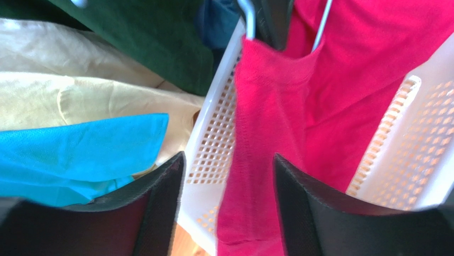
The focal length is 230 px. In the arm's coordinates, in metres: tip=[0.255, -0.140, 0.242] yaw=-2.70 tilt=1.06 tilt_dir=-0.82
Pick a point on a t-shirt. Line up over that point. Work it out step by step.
T-shirt: at (316, 96)
Where the gripper would land: (233, 159)
Gap right in the picture ≈ 0.027 m
Gap up in the picture ≈ 0.081 m
Picture right, in the arm's axes = (cos(yaw), sin(yaw)) = (cos(-2.70), sin(-2.70)) = (-0.904, -0.427)
Picture up, in the arm's axes = (-sin(yaw), cos(yaw)) = (0.427, -0.904)
Move = gap right × picture right + gap up × picture up = 0.027 × (-0.904, -0.427) + 0.081 × (0.427, -0.904) = (0.010, -0.085) m
Goal = tip + move = (0.255, -0.140) + (0.010, -0.085) = (0.265, -0.225) m
Length of the move = √(0.010² + (-0.085)²) = 0.086 m
Lined up before moving (within 0.02 m)? 0.086 ≥ 0.02, so no
